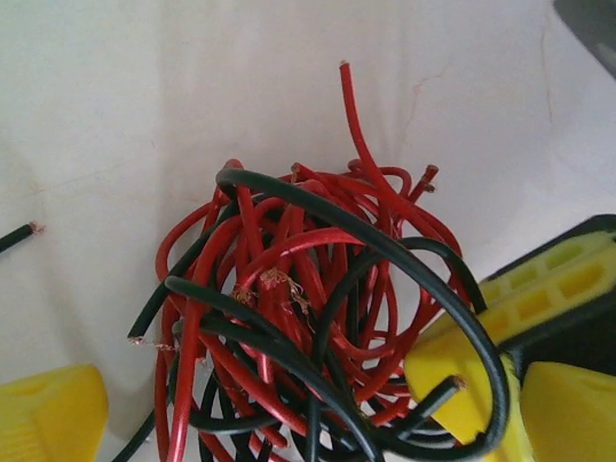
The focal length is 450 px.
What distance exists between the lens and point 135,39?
14.8 centimetres

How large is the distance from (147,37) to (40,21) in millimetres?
32

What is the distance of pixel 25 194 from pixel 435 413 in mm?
125

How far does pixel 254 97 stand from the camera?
16.6 cm

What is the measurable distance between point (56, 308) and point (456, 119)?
18.7 cm

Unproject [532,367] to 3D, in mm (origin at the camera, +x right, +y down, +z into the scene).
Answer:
(45, 27, 91)

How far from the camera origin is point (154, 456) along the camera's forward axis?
0.427 feet

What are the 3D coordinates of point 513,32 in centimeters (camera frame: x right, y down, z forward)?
(11.9, -11.5, 25.7)

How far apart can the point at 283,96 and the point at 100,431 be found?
12.7cm

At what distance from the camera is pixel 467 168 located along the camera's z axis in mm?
216

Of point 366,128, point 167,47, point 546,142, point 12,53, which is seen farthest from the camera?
point 546,142

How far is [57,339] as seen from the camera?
0.405 feet

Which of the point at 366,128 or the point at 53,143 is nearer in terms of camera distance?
the point at 53,143

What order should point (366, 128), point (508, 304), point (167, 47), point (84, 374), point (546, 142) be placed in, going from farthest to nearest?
point (546, 142) → point (366, 128) → point (167, 47) → point (508, 304) → point (84, 374)

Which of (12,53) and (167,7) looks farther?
(167,7)

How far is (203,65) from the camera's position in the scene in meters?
0.159

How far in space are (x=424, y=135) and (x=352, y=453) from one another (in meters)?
0.142

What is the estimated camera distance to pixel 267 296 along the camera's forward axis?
10.6 centimetres

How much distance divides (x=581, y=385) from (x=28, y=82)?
0.515ft

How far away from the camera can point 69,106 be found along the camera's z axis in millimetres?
135

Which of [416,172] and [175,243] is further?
[416,172]

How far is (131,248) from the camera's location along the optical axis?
5.38 inches

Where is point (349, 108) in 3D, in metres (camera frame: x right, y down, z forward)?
(0.017, -0.050, 0.181)
